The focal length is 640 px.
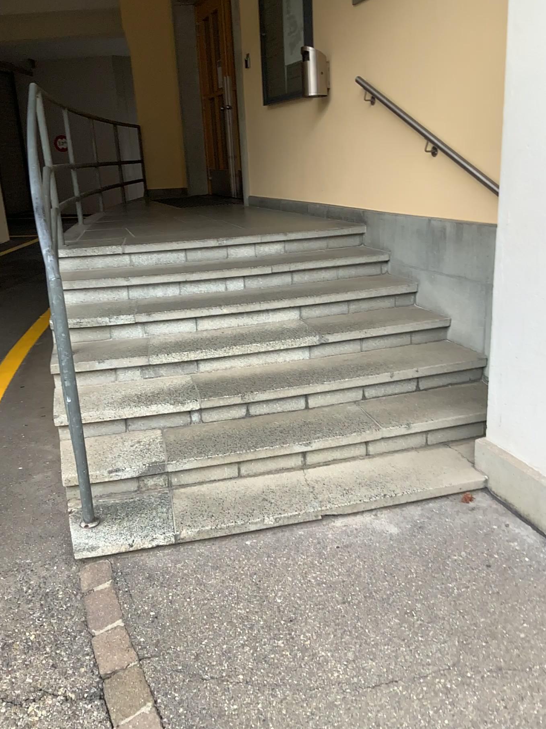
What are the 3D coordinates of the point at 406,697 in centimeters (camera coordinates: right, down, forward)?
(37, 92, 179)

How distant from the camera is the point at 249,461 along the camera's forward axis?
2.88 metres

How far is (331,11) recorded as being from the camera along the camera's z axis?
4478 mm

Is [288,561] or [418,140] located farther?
[418,140]

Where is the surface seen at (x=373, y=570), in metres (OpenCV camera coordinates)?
(0.36, 0.74, 2.32)

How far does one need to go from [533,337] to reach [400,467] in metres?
0.84

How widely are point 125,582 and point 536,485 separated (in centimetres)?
156

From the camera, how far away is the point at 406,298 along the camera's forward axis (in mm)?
3878

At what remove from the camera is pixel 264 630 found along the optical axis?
206 cm

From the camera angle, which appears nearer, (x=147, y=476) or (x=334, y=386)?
(x=147, y=476)

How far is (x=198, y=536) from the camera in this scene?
2511 millimetres

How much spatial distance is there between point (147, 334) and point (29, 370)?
1.61 metres

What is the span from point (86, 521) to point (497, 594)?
5.07 ft

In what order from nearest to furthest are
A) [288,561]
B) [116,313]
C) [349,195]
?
1. [288,561]
2. [116,313]
3. [349,195]

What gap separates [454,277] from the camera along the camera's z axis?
11.4ft

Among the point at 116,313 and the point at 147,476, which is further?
the point at 116,313

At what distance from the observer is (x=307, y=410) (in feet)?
10.2

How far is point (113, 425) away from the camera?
2.99 metres

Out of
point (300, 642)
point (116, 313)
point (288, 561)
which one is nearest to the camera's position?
point (300, 642)

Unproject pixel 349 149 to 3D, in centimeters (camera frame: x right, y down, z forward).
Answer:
(53, -150, 446)

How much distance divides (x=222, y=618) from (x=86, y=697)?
47 cm

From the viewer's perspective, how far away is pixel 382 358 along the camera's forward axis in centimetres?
341

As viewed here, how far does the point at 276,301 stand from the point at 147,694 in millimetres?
2324
